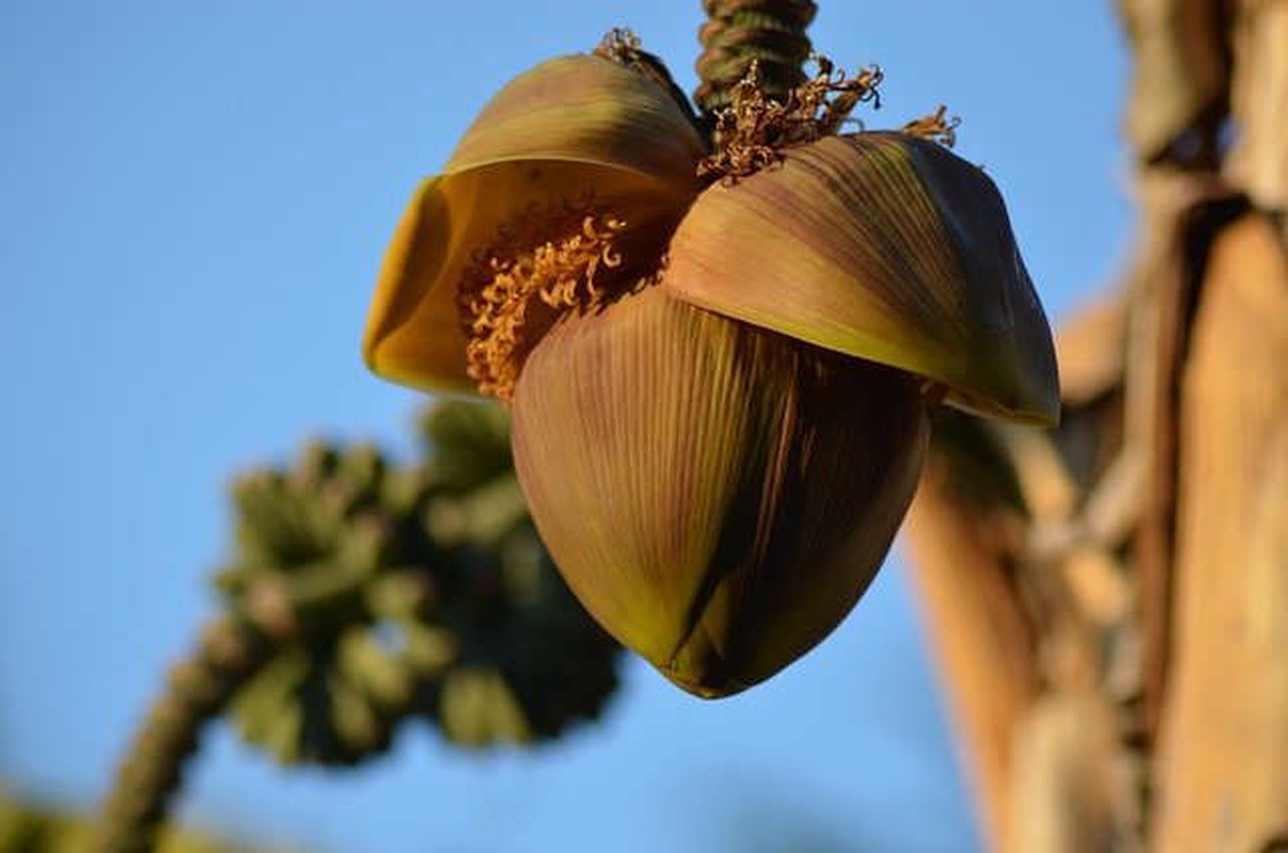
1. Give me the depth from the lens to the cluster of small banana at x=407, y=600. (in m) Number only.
1.71
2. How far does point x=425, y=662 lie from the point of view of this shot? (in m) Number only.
1.73
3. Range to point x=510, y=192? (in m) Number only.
0.99
